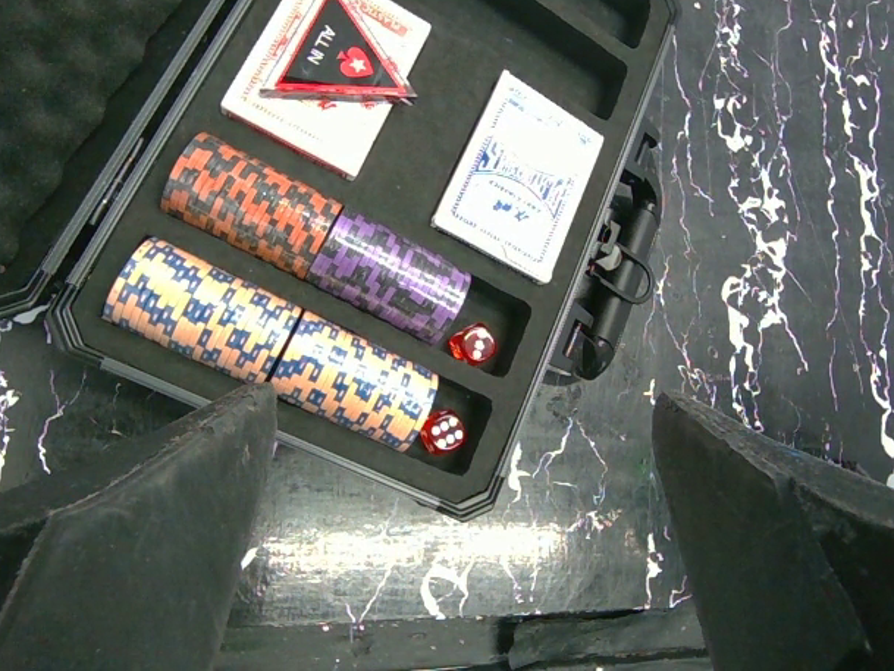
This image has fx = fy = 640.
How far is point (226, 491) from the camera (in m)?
0.120
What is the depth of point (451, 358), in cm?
30.4
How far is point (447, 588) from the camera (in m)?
0.343
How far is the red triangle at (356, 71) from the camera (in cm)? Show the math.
True size ≈ 5.5 cm
Edge pixels: (294, 34), (402, 100)
Size in the image = √((402 - 294)² + (100 - 34)²) = 127 px
Depth = focal length × true size / size in the image = 640 × 5.5 / 127 = 27.7 cm
